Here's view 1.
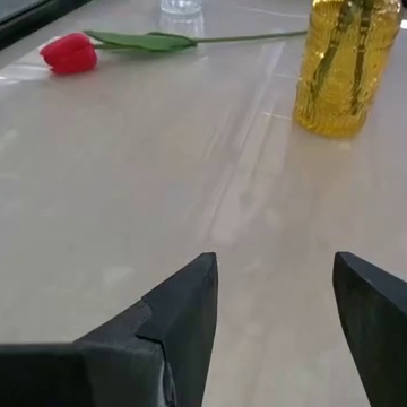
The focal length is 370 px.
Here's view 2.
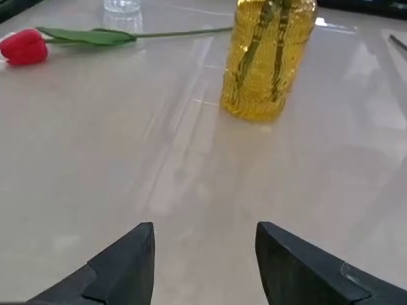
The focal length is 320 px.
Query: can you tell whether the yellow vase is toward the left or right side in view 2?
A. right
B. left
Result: A
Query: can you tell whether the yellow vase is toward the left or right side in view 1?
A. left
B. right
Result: B
